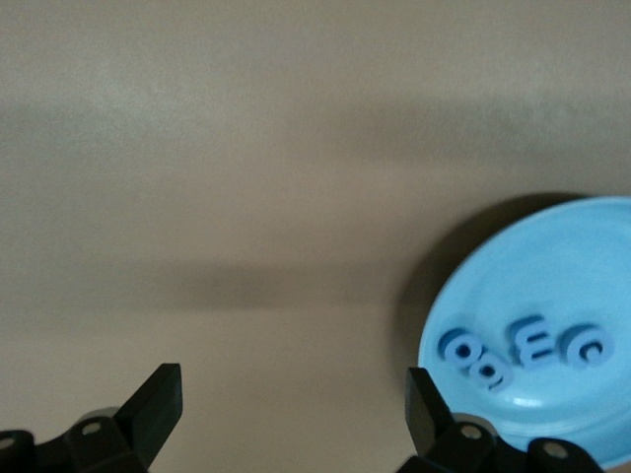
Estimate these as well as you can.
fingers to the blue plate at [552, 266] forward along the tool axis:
8.8cm
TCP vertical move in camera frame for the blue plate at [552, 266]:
Up
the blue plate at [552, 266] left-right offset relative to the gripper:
Right by 16.3cm
